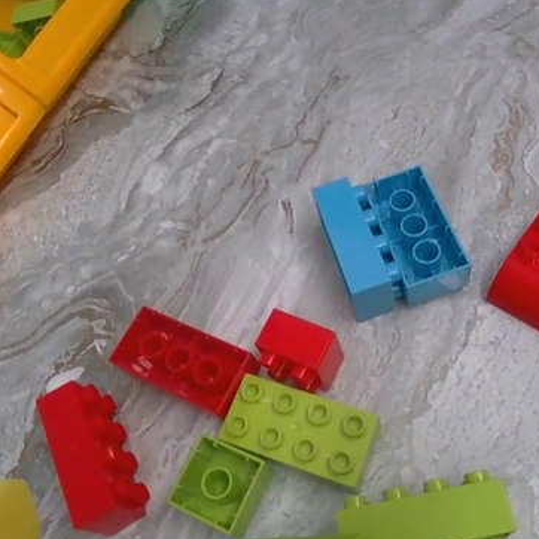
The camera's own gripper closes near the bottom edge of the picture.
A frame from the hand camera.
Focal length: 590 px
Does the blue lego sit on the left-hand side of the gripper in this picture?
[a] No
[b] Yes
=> a
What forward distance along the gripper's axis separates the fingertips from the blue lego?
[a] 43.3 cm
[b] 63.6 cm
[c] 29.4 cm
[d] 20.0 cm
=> d
